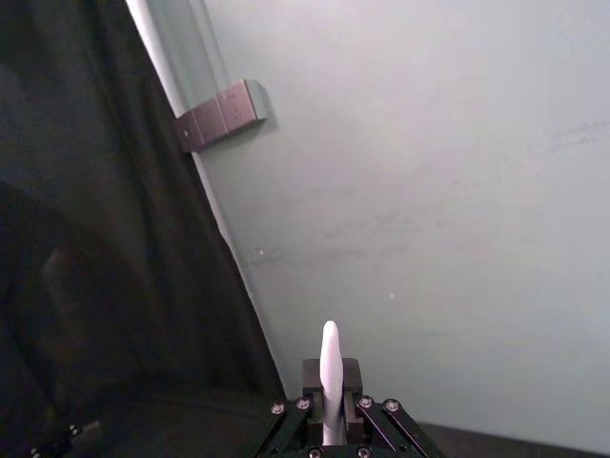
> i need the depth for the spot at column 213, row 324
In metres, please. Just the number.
1.012
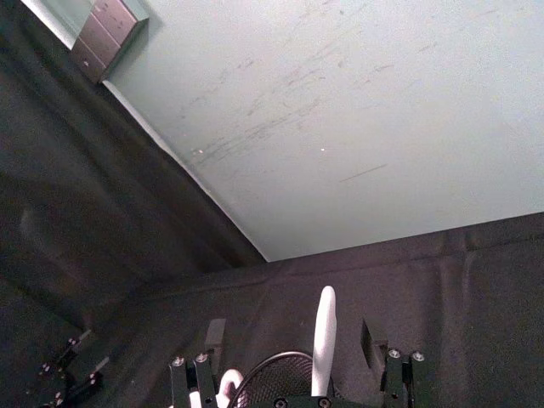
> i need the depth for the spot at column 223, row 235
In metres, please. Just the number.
1.032
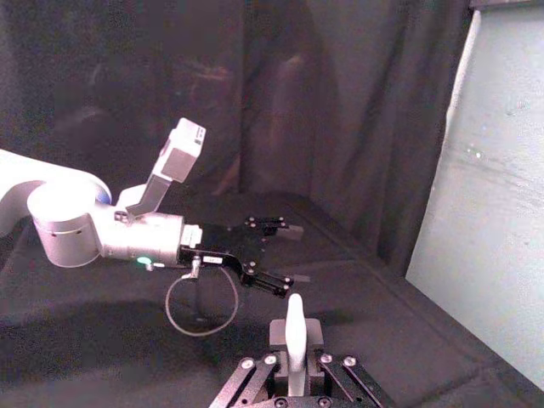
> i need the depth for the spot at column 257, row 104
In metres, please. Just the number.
0.801
